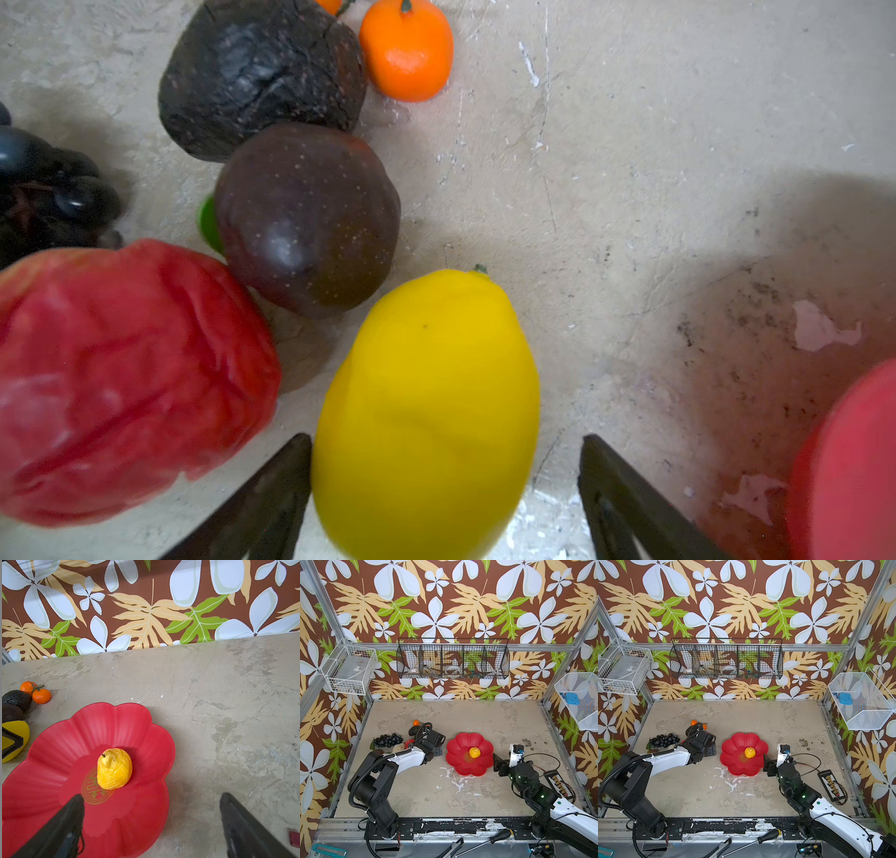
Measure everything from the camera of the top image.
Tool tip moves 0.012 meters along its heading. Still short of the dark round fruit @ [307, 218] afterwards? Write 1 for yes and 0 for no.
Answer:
1
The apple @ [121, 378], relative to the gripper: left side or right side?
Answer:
Left, I think.
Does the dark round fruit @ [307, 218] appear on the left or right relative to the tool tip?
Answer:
Confirmed: left.
